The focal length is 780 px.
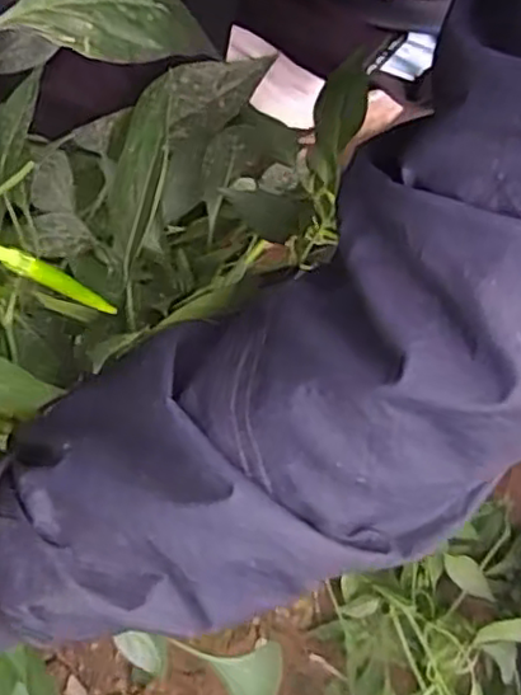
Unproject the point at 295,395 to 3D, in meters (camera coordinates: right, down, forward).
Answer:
(0.011, 0.015, 0.246)

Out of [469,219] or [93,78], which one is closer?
[469,219]

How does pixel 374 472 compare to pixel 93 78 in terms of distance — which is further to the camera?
pixel 93 78

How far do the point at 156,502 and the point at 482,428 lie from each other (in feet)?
0.372

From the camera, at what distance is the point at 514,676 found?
0.752m

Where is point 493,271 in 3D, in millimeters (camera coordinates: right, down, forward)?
(64, -21, 216)

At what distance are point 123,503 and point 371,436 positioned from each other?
96 mm

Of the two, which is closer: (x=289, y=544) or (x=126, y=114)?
(x=289, y=544)

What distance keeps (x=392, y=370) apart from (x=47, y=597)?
5.91 inches

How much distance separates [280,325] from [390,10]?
0.251m

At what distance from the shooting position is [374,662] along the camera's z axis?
2.556ft

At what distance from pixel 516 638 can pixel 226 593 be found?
53.8 centimetres

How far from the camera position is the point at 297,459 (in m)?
0.255

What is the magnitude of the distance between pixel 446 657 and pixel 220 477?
0.584 metres

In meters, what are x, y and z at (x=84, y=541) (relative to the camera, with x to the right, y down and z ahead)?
(-0.065, 0.071, 0.293)

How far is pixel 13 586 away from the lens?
28.8 cm

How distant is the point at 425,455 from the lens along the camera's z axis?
0.780 feet

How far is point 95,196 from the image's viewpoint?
0.408m

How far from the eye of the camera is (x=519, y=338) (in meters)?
0.216

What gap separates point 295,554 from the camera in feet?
0.877

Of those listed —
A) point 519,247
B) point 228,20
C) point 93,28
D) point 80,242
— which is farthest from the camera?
point 228,20

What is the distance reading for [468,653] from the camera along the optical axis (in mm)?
742

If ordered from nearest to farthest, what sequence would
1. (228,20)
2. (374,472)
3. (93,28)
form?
(374,472), (93,28), (228,20)
